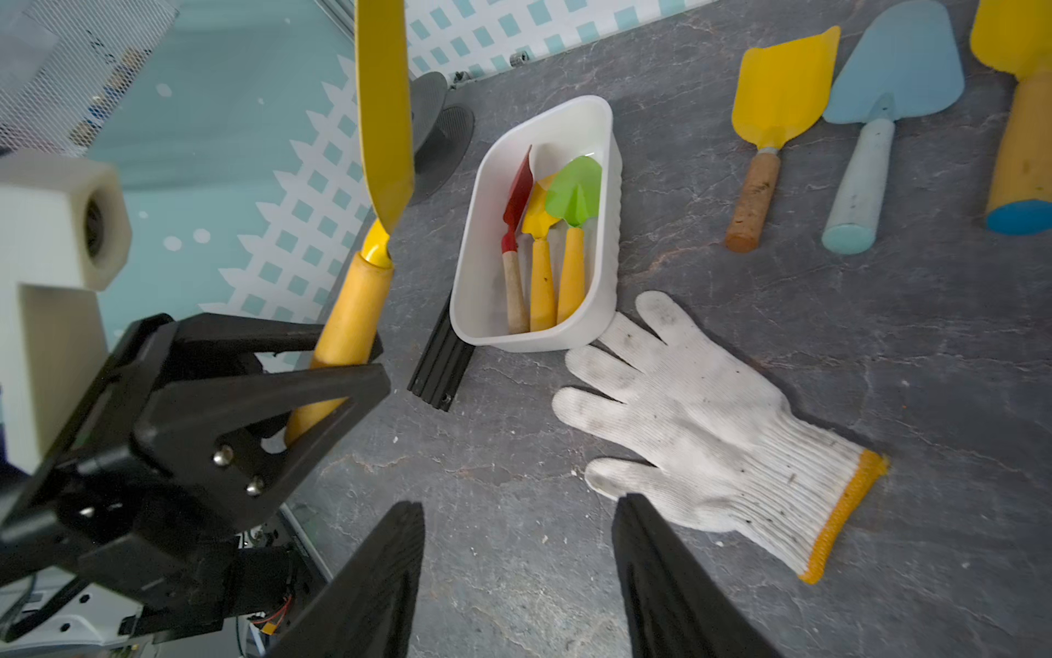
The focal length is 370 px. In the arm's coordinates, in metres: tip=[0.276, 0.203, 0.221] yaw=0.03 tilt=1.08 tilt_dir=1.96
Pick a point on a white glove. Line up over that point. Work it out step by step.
White glove: pixel (701, 434)
Where the gripper would land: (691, 536)
Gap right in the image ≈ 0.022 m
Gap up in the image ≈ 0.058 m
Image right, in the arm's axes = (cos(yaw), sin(yaw)) = (cos(0.03), sin(0.03)) = (1.000, 0.030)
Image up, in the arm's axes = (-sin(yaw), cos(yaw)) = (-0.030, 1.000)
Move = gap right × image right + gap up × image up = 0.022 × (1.000, 0.030) + 0.058 × (-0.030, 1.000) = (0.020, 0.059) m
Target = tip + move = (0.276, 0.203) + (0.020, 0.059) = (0.296, 0.262) m
Length of the move = √(0.020² + 0.059²) = 0.062 m
Lined up already (within 0.02 m)? 0.062 ≥ 0.02, so no
